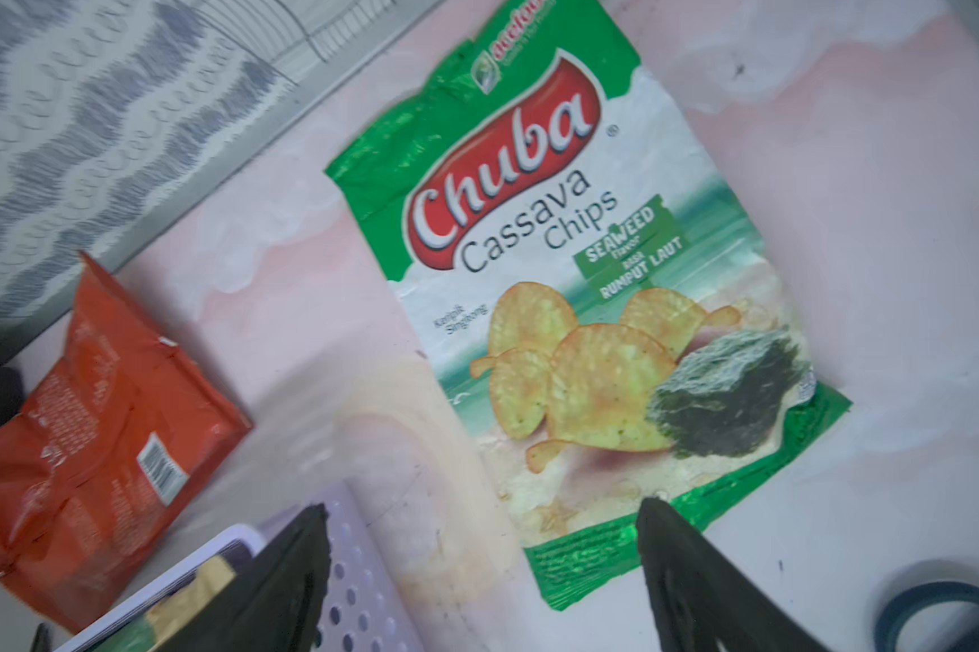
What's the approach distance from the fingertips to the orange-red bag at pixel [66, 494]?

about 0.162 meters

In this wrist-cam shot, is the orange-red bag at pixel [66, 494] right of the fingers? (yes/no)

no

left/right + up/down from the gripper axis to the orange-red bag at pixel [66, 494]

left 0.365 meters, down 0.197 meters

